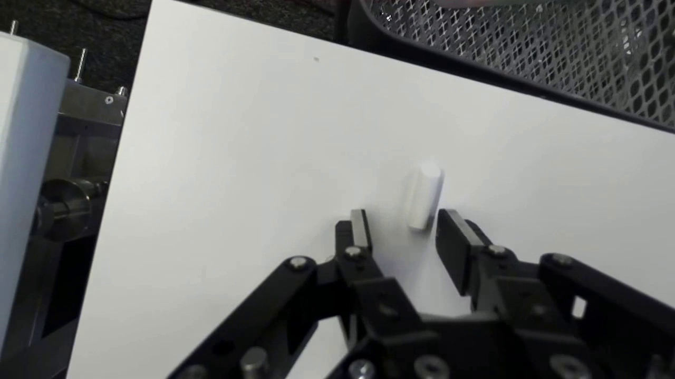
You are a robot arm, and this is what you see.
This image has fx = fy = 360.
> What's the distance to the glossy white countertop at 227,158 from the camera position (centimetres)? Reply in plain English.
Looking through the camera, the glossy white countertop at 227,158 is about 16.9 centimetres away.
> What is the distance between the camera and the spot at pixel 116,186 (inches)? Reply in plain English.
The spot at pixel 116,186 lies at roughly 6.7 inches from the camera.
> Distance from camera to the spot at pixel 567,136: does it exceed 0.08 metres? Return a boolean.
True
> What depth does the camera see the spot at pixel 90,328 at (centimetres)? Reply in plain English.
The camera sees the spot at pixel 90,328 at a depth of 17.3 centimetres.
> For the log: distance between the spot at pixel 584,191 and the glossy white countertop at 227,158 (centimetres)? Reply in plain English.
The actual distance between the spot at pixel 584,191 and the glossy white countertop at 227,158 is close to 16.9 centimetres.
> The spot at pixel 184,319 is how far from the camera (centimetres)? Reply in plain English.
The spot at pixel 184,319 has a depth from the camera of 17.4 centimetres.
